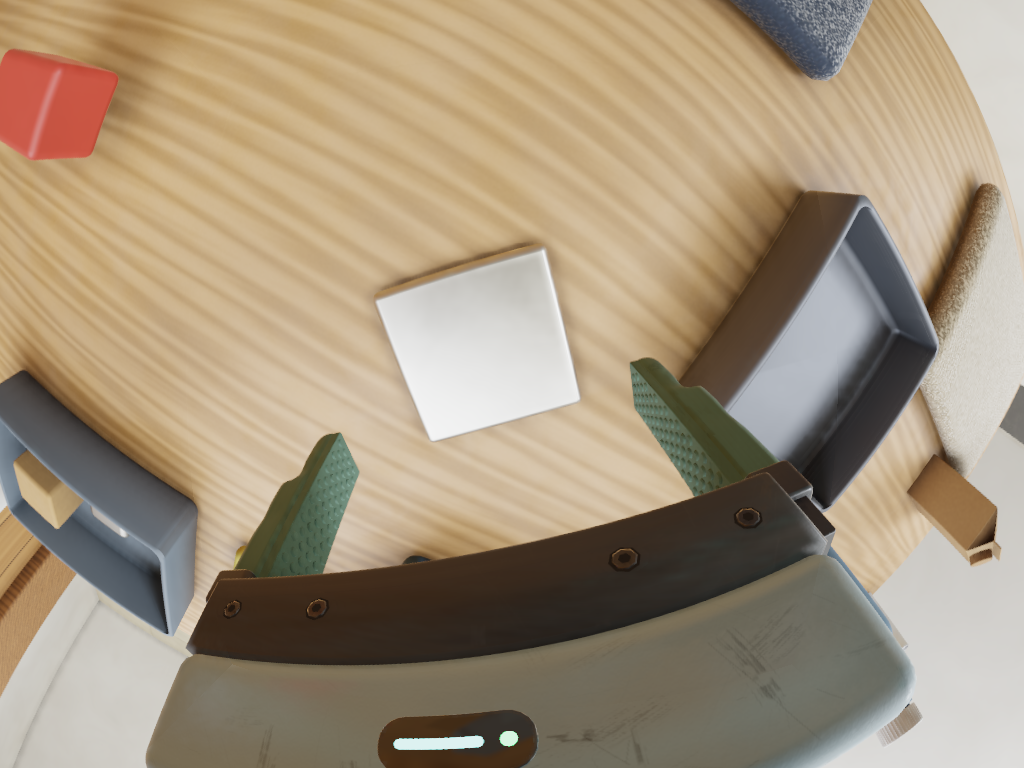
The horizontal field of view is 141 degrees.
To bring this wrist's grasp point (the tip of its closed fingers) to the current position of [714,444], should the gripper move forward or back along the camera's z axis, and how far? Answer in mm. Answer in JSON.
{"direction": "back", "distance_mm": 59}

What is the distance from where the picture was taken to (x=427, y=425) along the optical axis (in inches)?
8.83

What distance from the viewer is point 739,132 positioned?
0.174 meters

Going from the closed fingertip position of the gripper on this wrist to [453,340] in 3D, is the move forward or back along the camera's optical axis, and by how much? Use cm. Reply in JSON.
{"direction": "forward", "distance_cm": 5.4}

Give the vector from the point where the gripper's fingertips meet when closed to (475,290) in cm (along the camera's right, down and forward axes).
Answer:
(-0.8, -5.9, 4.4)

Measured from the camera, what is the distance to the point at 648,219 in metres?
0.194

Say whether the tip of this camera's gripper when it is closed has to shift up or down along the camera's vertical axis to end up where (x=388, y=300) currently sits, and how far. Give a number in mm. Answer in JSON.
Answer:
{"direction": "up", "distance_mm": 55}

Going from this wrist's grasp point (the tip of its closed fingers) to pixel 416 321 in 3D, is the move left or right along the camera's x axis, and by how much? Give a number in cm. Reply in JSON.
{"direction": "left", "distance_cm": 3.8}

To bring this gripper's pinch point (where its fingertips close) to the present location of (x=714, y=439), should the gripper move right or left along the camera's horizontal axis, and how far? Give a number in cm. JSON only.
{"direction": "right", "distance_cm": 5.9}

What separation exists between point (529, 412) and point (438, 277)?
0.285ft

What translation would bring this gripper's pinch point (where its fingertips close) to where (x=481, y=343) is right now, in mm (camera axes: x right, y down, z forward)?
(-6, -34, 55)

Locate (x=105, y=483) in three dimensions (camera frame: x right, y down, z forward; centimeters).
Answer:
(-29.9, 7.3, 19.4)

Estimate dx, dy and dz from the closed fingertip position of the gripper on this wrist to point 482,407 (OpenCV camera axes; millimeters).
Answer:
(-6, -1, 70)

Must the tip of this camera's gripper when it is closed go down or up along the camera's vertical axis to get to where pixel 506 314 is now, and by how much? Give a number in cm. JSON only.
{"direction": "up", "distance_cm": 4.8}

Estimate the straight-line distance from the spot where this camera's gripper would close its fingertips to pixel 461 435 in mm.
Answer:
82

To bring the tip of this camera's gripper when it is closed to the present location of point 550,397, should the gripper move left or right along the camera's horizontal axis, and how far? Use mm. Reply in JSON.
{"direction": "right", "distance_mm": 30}

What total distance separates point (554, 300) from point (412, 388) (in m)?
0.086

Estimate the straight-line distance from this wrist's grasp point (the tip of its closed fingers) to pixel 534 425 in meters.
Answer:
0.090

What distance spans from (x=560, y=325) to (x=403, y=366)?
8.3 centimetres

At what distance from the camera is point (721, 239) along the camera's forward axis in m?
0.200
